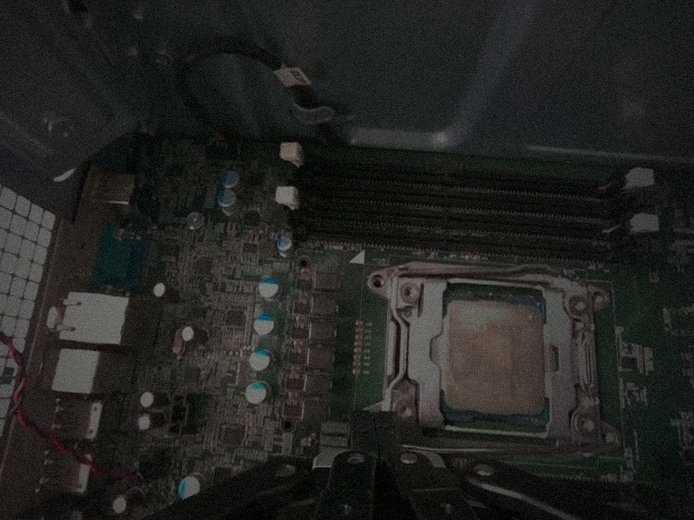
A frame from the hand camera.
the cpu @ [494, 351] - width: 1.7 inches
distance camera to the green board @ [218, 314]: 7.0 inches
